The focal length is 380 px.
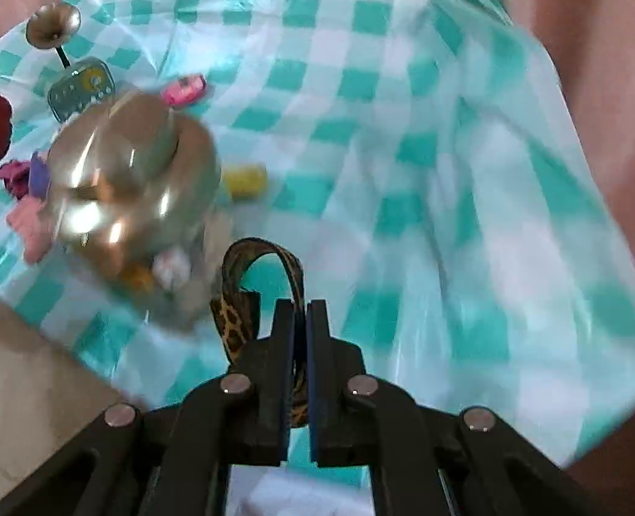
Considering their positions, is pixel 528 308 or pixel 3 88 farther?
pixel 3 88

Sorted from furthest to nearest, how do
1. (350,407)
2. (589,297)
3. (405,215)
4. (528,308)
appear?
(405,215) > (528,308) > (589,297) > (350,407)

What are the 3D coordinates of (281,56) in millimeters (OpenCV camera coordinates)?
(-53, -306, 515)

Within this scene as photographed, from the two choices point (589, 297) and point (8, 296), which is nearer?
point (589, 297)

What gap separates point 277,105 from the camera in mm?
481

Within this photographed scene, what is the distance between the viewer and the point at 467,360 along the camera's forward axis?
25.7 cm

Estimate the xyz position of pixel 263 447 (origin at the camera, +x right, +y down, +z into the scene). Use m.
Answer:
(-0.010, 0.039, 0.069)

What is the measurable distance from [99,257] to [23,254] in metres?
0.275

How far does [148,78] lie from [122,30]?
151mm

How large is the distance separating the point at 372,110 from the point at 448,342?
0.319 metres

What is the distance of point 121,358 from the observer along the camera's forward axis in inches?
11.53

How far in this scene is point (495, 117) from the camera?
26.2 centimetres

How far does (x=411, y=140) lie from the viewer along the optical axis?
1.385ft

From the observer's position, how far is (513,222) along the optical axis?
0.251 metres

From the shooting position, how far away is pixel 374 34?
0.470 metres

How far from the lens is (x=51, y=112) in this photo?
52.1 cm

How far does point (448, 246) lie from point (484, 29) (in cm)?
18.5

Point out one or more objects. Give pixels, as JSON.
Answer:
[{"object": "thin leopard-print band", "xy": [251, 301]}]
